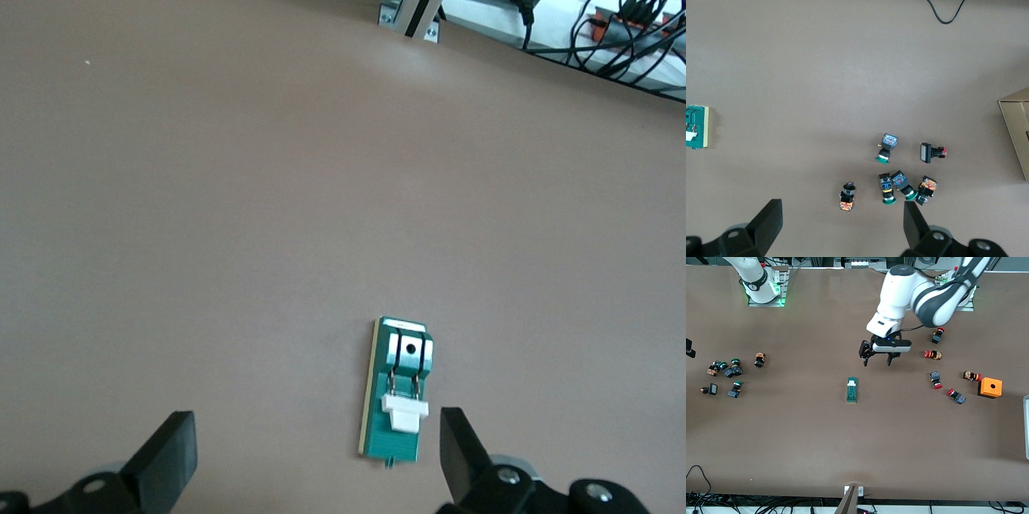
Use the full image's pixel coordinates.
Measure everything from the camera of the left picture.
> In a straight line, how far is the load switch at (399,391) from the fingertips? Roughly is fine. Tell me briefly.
The distance from the fingertips to the load switch at (399,391) is 19cm.
